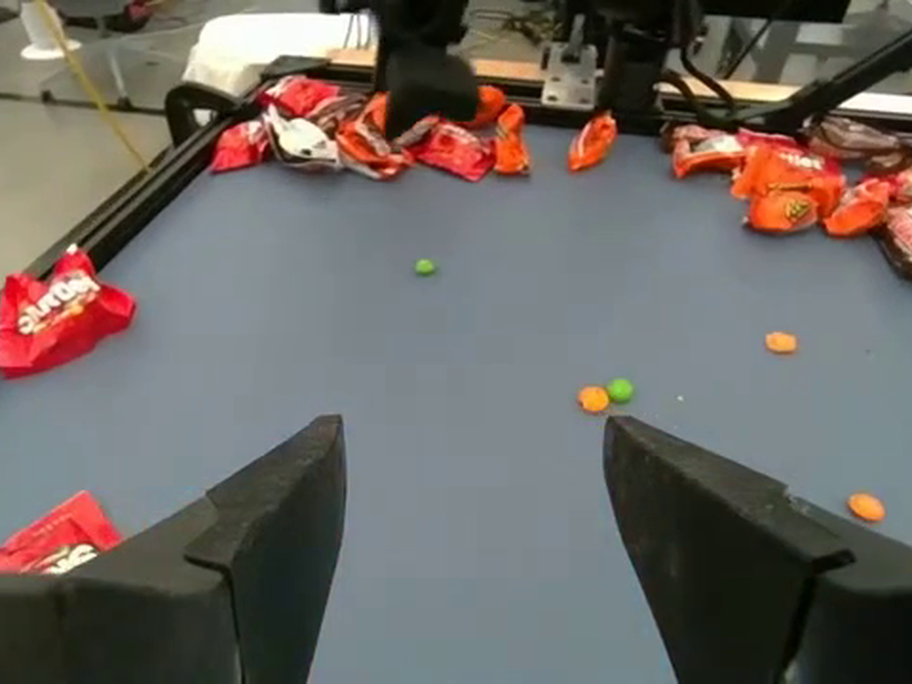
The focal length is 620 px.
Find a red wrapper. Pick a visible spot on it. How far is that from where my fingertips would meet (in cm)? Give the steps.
Where the fingertips would meet: pixel (478, 455), depth ~ 11.0 cm
Red wrapper: pixel (59, 314), depth ~ 35.4 cm
Ahead = object depth - fingertip depth = 35.4 - 11.0 = 24.4 cm
Right of the fingertips ~ -21.9 cm
Down from the fingertips ~ -3.8 cm
Distance = sqrt(ahead**2 + right**2 + down**2) = sqrt(24.4**2 + (-21.9)**2 + (-3.8)**2) = 33.0 cm
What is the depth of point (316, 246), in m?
0.452
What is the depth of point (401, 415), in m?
0.333
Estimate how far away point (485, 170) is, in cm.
53.0
